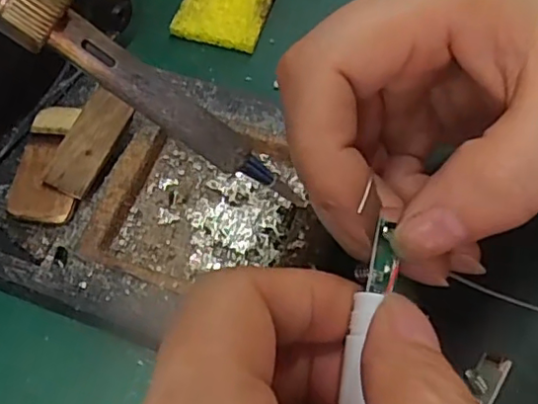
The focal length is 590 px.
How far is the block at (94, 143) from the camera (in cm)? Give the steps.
Opposite edges: (116, 96), (58, 191)
Actual size ≈ 4.0 cm
Size in pixels = √((116 − 58)² + (191 − 96)²) = 111 px
Depth = focal length × actual size ÷ size in pixels = 590 × 4.0 ÷ 111 = 21.3 cm
